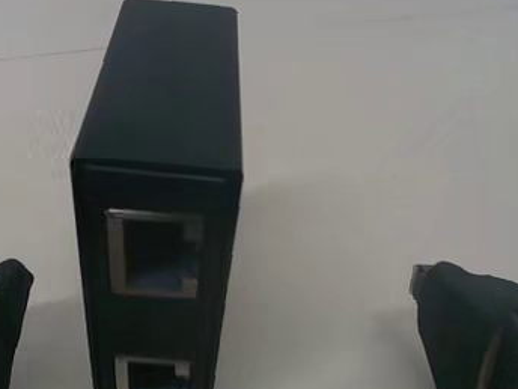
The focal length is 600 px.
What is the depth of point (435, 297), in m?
0.09
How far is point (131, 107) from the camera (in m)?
0.08
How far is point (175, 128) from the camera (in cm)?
7.2
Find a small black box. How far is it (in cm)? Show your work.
Pixel: (160, 208)
Edge pixels: (76, 217), (237, 217)
Span in pixels = 237 - 76 = 161 px
Physical span ≈ 2.0 cm
Distance from the camera = focal length × physical span / span in pixels = 600 × 2.0 / 161 = 7.5 cm
